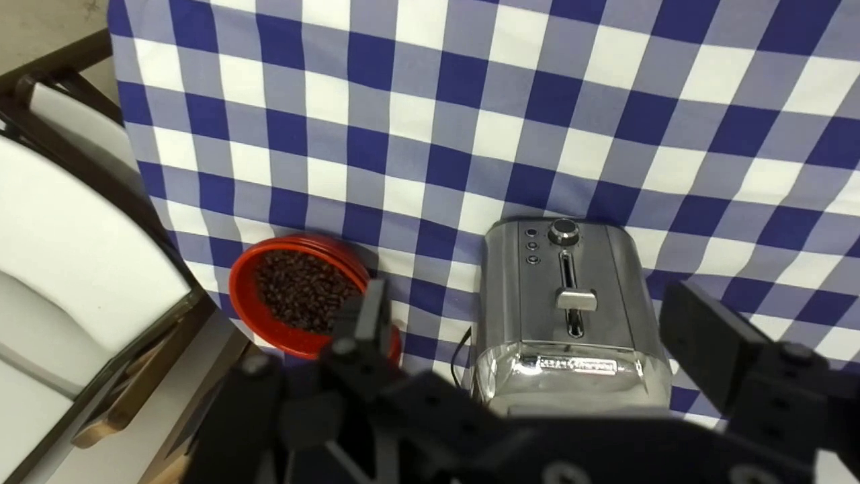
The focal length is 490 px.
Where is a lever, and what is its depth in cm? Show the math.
Pixel: (577, 300)
Edges: (556, 298), (596, 300)
Size in the image = √((596 - 556)² + (300 - 298)²) = 40 px
Real size ≈ 2.9 cm
Distance = focal length · real size / size in the image = 490 · 2.9 / 40 = 35.5 cm
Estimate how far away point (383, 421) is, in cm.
9.6
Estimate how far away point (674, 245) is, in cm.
48.6
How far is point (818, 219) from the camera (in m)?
0.45
